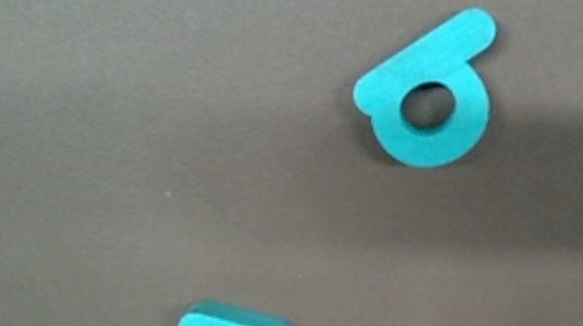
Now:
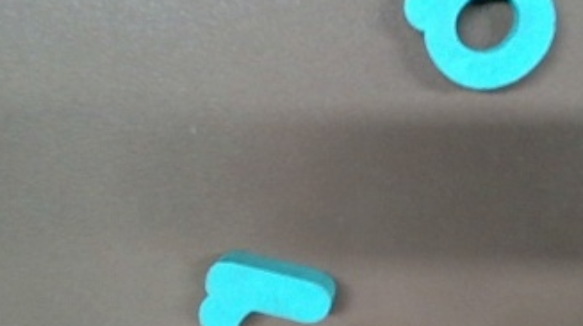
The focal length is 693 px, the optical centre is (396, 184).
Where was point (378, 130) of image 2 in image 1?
[334, 197]
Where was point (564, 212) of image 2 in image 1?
[501, 273]
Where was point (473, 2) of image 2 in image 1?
[416, 89]
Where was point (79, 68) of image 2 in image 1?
[66, 136]
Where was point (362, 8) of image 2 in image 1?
[319, 89]
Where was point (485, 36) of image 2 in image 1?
[428, 117]
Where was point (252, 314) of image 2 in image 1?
out of view
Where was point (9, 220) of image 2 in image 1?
[3, 268]
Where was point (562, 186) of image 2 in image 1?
[499, 249]
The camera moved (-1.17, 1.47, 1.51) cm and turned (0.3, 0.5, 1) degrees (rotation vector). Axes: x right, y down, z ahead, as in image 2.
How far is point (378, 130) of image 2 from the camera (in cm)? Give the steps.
Match in image 1: (334, 197)
Lens distortion: small
Corrected for the turn = (334, 197) rotated by (-0.3, -0.5, -1) degrees = (328, 202)
Parallax in y = 202 - 130 = 72 px
Pixels from centre = 202 - 184 = 18 px
Depth = (focal length × move down - pixels from centre × move ahead) / parallax = (693 × 1.47 - 18 × 1.51) / 72 = (1018.71 - 27.18) / 72 = 991.53 / 72 = 13.8 cm
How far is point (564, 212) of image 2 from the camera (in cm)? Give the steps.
Match in image 1: (501, 273)
Lens distortion: small
Corrected for the turn = (501, 273) rotated by (-0.3, -0.5, -1) degrees = (496, 275)
Parallax in x = 496 - 564 = -68 px
Pixels from centre = 496 - 396 = 100 px
Depth = (focal length × move right - pixels from centre × move ahead) / parallax = (693 × (-1.17) - 100 × 1.51) / (-68) = (-810.81 - 151) / (-68) = -961.81 / (-68) = 14.1 cm
